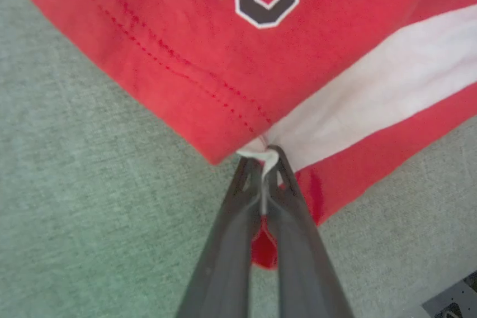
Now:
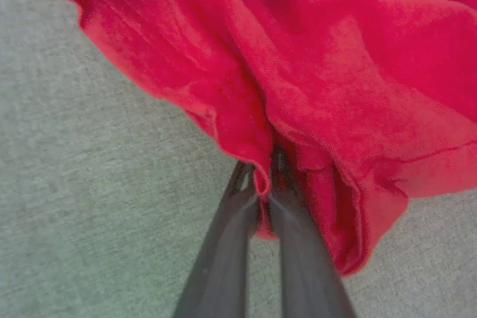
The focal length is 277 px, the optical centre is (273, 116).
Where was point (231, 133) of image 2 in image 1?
moved
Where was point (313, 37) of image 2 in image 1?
out of view
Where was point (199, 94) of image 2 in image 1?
moved
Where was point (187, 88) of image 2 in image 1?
moved
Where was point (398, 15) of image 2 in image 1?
out of view
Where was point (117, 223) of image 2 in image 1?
out of view
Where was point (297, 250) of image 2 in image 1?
on the gripper
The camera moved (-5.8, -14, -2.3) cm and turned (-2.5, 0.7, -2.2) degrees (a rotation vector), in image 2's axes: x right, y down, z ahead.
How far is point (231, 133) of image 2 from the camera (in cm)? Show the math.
Match in image 1: it moved, so can't triangulate
Estimated depth ≈ 9.7 cm
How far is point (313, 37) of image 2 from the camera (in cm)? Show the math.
Match in image 1: out of view, so can't triangulate
Estimated depth ≈ 11.8 cm
